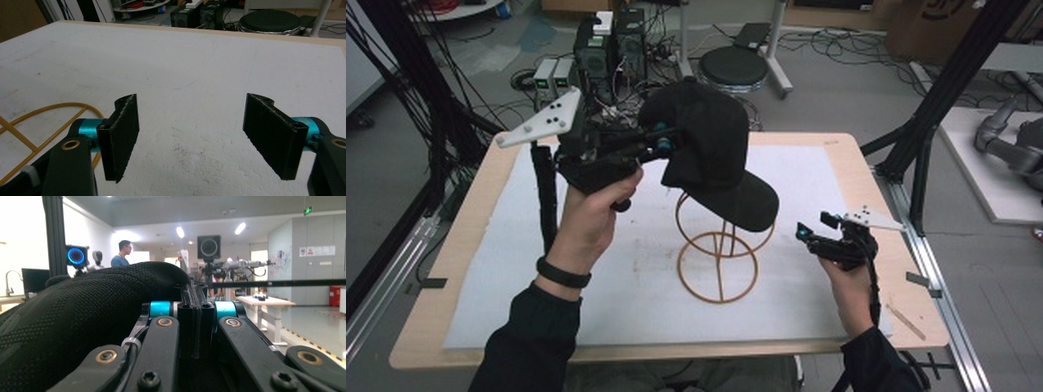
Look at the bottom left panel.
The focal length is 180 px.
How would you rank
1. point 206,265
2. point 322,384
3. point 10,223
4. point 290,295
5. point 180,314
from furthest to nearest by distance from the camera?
point 290,295, point 10,223, point 206,265, point 180,314, point 322,384

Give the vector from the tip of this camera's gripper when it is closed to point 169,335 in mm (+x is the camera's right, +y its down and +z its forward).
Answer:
(-11, 8, -45)

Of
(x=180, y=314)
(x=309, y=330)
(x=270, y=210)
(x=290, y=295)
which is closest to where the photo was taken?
(x=180, y=314)

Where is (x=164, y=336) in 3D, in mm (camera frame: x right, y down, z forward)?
(-3, 16, 68)

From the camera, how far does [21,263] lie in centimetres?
289.3

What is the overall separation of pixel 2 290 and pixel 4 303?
71.5 cm

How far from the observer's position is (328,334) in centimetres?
330.5

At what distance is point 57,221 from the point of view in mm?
1133

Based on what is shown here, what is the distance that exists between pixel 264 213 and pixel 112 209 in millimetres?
4310

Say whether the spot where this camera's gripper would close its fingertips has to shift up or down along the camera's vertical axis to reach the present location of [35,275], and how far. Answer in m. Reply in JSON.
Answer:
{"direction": "up", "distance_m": 0.252}

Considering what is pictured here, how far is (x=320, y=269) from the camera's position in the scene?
480.8cm

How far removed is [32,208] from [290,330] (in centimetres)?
539.1

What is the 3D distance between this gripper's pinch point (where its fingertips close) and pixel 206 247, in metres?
0.96

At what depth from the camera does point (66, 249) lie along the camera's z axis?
114.0cm

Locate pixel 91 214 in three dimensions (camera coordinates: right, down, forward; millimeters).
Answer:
(-2038, -1997, 4409)

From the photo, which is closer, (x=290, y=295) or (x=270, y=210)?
(x=270, y=210)

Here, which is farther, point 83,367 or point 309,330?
point 309,330

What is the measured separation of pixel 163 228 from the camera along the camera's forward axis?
5391 millimetres

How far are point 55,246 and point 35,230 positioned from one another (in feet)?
8.93

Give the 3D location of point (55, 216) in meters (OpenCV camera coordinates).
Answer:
(-0.754, -0.497, 1.129)

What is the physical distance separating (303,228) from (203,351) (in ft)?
20.39

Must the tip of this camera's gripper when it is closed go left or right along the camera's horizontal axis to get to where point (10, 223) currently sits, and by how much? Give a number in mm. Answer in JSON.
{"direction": "left", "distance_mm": 2610}

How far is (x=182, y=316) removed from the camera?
8.9cm

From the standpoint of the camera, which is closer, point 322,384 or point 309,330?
point 322,384

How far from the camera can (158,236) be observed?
5.52 metres

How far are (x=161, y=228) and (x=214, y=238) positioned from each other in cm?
472.3

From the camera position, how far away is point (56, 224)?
113.2 centimetres
